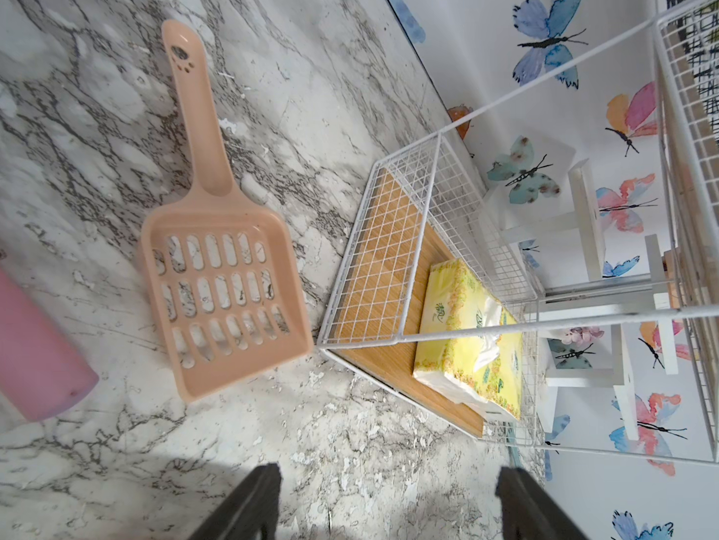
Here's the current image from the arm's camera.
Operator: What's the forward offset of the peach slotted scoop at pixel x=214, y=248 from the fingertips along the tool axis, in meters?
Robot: 0.134 meters more.
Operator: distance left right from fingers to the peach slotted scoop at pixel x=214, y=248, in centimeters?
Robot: Roughly 10.8 centimeters to the left for the peach slotted scoop at pixel x=214, y=248.
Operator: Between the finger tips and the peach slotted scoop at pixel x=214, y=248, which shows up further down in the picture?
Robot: In the picture, the finger tips appear further down.
